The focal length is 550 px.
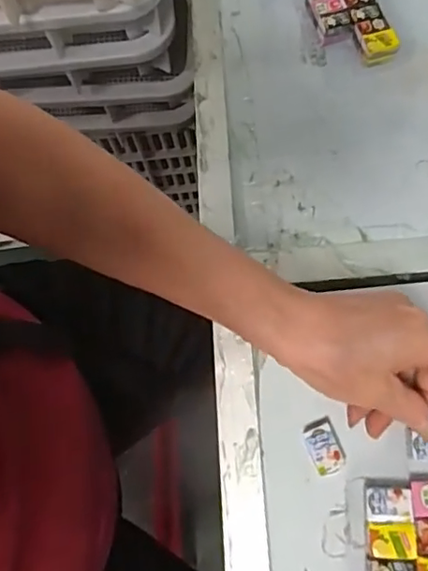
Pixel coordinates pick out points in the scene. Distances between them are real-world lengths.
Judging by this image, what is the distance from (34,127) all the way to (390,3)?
349 mm

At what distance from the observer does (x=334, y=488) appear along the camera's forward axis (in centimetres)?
34.5

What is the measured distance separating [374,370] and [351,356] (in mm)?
17

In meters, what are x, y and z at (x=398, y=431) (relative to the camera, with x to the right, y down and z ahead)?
(0.112, 0.083, 0.348)

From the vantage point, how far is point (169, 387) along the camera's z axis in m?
0.51

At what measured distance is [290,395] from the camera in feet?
1.18

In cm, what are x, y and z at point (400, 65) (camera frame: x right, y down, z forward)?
(15.9, -18.7, 42.9)

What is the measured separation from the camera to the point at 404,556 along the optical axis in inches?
12.96

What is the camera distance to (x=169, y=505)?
0.97 metres

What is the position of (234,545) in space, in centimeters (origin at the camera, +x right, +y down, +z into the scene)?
(1.4, 13.9, 34.5)

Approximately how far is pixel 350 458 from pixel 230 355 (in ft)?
0.30

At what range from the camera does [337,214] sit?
395mm

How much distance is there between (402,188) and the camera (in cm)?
39.5

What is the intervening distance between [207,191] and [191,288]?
133 millimetres

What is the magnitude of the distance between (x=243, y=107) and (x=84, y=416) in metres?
0.25

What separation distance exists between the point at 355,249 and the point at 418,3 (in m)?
0.26

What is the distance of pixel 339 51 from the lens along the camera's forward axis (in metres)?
0.43

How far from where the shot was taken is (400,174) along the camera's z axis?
1.303ft
